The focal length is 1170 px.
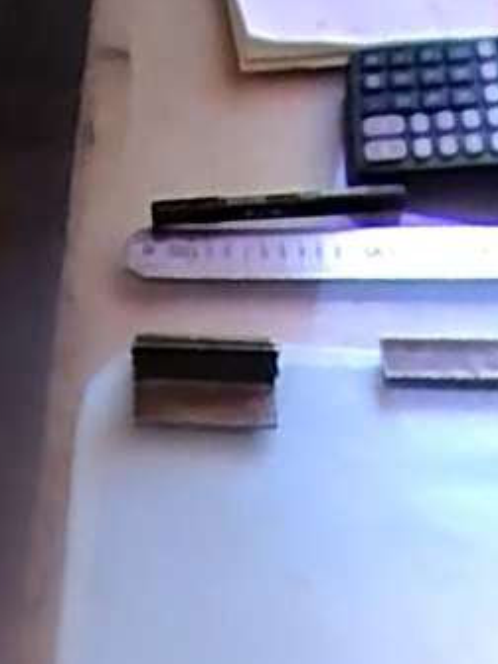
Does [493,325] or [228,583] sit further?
[493,325]

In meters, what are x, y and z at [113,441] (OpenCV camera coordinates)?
(-0.067, 0.054, 0.576)

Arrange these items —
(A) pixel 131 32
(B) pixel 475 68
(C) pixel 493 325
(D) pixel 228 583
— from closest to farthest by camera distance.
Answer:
(D) pixel 228 583, (C) pixel 493 325, (B) pixel 475 68, (A) pixel 131 32

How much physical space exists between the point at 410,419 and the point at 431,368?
0.030m

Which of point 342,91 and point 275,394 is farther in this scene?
point 342,91

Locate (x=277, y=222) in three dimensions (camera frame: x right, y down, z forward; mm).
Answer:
(16, -61, 687)

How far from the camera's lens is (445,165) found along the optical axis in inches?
28.38

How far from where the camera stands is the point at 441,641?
517mm

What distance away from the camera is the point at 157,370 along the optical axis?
58.9 centimetres

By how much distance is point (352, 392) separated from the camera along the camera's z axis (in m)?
0.617

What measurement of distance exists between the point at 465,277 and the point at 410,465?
0.487 ft

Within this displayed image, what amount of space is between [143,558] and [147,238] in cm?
21.8

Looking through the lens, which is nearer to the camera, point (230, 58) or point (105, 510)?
point (105, 510)

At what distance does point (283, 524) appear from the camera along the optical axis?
21.38 inches

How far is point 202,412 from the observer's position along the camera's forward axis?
58.4 cm

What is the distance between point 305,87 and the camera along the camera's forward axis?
0.811 meters

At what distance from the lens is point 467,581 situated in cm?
53.9

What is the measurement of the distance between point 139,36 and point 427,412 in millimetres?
400

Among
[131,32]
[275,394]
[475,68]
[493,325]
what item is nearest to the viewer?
[275,394]

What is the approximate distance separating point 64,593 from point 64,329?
17.0 centimetres

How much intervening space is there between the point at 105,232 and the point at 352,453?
0.213 m

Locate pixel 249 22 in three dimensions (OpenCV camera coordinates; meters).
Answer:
(-0.001, -0.204, 0.821)

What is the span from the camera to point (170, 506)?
0.549 meters
